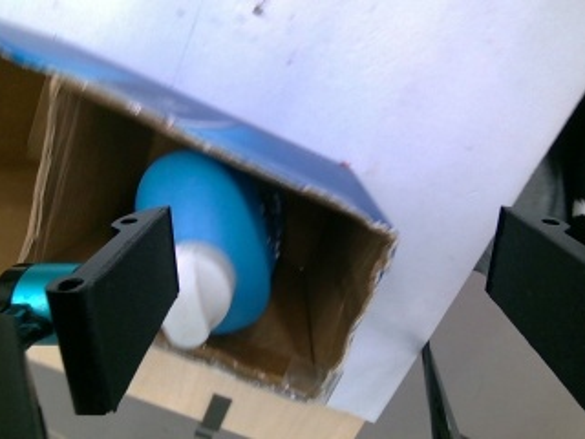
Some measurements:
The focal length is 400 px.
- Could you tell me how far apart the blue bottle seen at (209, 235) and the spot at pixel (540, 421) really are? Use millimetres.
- 1464mm
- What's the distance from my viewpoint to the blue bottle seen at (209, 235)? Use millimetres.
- 158mm
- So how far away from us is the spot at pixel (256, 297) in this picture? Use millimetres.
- 172mm
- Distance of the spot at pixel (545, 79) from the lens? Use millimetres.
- 311mm
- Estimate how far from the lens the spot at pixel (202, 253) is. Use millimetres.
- 144mm
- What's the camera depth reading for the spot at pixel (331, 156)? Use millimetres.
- 328mm
